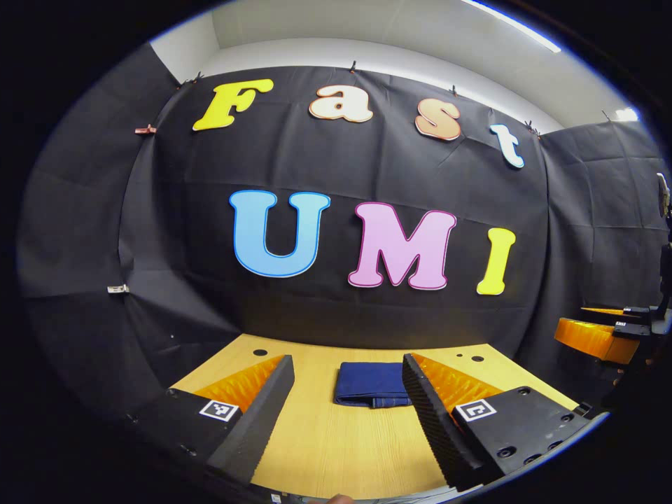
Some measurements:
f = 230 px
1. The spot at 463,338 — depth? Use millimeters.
737
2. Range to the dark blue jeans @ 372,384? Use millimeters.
396
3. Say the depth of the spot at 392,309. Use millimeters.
716
